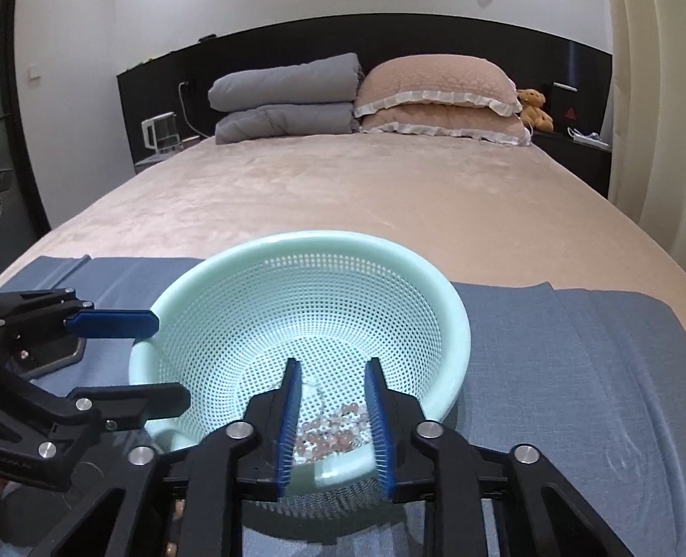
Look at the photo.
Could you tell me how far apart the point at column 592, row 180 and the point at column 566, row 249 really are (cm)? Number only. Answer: 118.3
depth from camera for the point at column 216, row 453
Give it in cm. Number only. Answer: 6.8
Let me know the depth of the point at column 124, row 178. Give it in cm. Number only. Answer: 182.9
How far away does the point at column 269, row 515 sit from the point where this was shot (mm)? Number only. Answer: 155
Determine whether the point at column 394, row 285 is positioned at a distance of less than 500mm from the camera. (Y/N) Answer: Y
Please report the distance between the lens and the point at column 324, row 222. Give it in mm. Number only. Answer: 469
